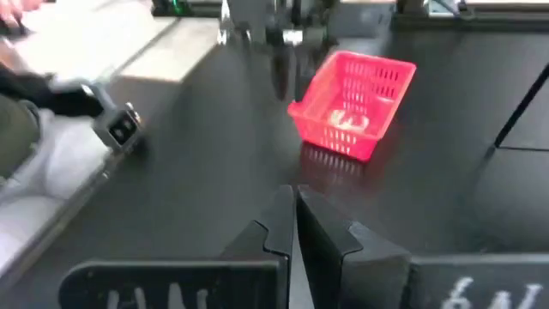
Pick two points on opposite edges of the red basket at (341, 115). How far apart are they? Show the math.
Physical span ≈ 14.3 cm
Edges: (323, 146), (368, 56)
Apparent span = √((368 − 323)² + (146 − 56)²) = 101 px
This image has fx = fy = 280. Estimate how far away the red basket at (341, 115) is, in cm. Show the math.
Depth = focal length × physical span ÷ apparent span = 280 × 14.3 ÷ 101 = 39.6 cm
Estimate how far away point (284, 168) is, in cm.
38.4
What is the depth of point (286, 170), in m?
0.380
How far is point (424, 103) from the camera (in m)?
0.442
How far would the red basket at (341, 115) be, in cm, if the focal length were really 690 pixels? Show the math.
Depth = focal length × physical span ÷ apparent span = 690 × 14.3 ÷ 101 = 97.7 cm
